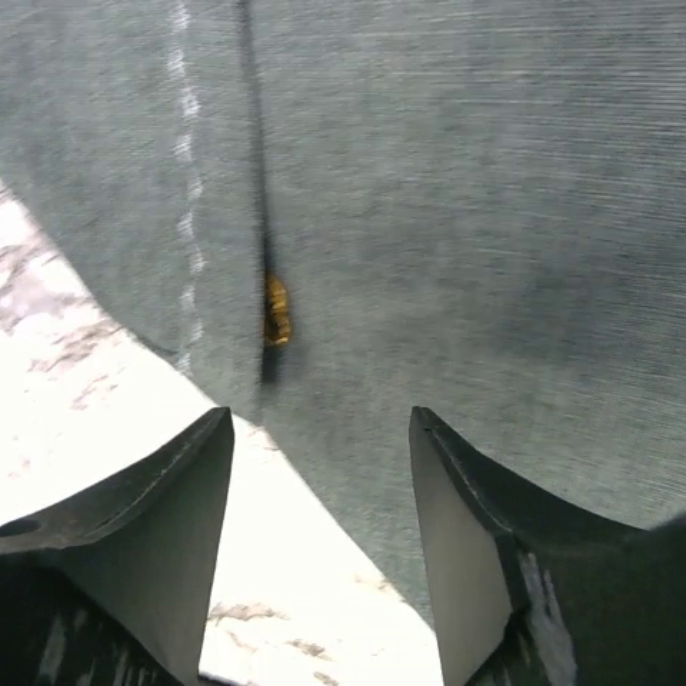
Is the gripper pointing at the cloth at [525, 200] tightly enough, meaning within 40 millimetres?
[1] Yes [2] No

[2] No

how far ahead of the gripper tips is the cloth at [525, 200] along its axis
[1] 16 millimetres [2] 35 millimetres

[2] 35 millimetres

